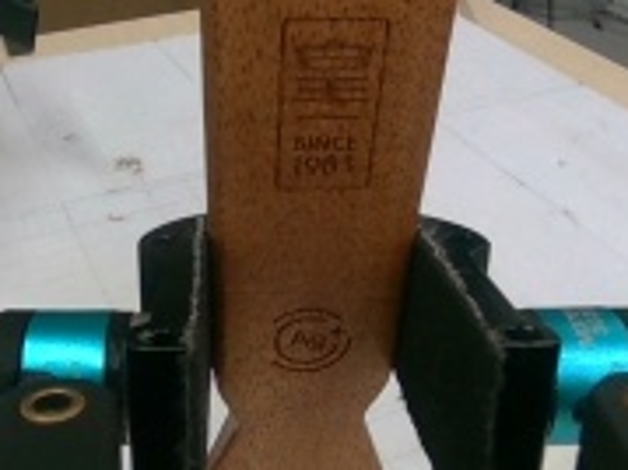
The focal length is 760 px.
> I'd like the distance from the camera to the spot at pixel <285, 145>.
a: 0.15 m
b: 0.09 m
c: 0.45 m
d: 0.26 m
b: 0.09 m
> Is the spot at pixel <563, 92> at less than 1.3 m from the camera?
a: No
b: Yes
b: Yes
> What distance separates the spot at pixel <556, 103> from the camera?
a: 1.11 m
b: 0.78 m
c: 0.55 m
c: 0.55 m
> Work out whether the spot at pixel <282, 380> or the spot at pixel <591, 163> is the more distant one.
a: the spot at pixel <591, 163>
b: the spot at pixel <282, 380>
a: the spot at pixel <591, 163>
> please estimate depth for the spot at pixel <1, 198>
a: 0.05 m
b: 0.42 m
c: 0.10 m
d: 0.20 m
b: 0.42 m
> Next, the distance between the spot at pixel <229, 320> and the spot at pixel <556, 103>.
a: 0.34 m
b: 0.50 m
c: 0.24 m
b: 0.50 m
